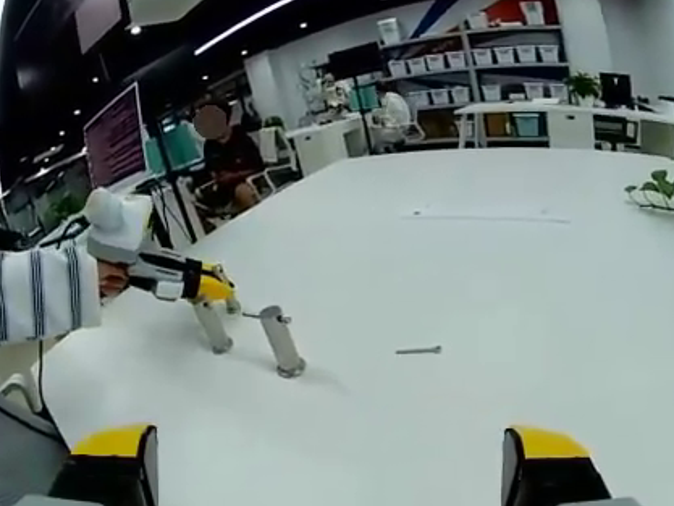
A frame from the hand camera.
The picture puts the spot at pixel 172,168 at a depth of 1.8 m.
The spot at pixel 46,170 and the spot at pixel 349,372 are 5.9 m apart.
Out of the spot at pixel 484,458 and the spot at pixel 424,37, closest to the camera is the spot at pixel 484,458.
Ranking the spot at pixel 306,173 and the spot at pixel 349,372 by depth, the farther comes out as the spot at pixel 306,173.
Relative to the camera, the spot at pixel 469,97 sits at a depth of 4.4 m.
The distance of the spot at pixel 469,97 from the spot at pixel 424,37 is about 1.2 m.
